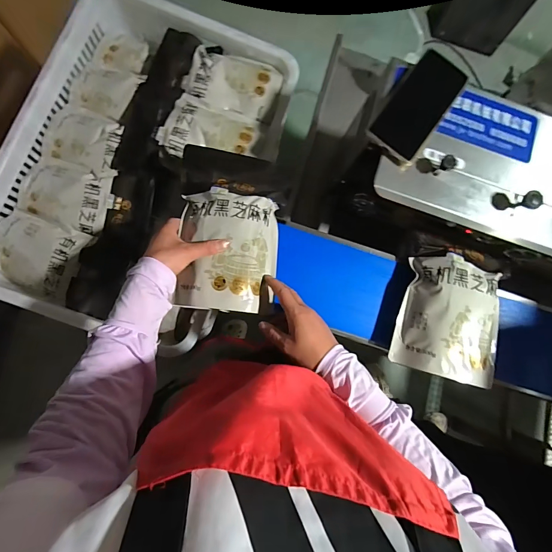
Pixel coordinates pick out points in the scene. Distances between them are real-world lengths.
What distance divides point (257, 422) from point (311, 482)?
52 mm

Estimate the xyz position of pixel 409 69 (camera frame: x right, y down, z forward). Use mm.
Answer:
(182, -281, 460)

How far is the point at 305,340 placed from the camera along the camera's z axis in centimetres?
41.7

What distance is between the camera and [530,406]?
1.095 metres

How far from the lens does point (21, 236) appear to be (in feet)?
1.939

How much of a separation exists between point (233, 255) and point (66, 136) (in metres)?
0.431

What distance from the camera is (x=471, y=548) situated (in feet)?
0.637

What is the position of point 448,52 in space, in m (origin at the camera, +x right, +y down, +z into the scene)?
(0.754, -0.977, 1.479)

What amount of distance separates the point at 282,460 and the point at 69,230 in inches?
22.18

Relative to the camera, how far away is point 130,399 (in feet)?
1.177

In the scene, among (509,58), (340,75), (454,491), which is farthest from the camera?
(509,58)

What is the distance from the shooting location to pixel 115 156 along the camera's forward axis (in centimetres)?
61.6

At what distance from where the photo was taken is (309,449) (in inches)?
8.82

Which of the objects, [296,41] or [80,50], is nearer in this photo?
[80,50]

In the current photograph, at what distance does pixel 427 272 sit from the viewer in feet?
1.687

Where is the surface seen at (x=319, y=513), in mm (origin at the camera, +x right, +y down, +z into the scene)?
(25, 137, 195)

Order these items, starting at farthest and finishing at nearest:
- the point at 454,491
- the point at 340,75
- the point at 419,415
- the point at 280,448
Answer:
the point at 419,415 > the point at 340,75 > the point at 454,491 > the point at 280,448

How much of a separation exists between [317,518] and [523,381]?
721 mm

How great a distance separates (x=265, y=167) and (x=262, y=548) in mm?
487

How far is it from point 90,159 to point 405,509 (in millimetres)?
684

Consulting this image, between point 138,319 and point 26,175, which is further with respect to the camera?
point 26,175

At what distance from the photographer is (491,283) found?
1.632 ft

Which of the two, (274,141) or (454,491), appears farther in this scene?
(274,141)
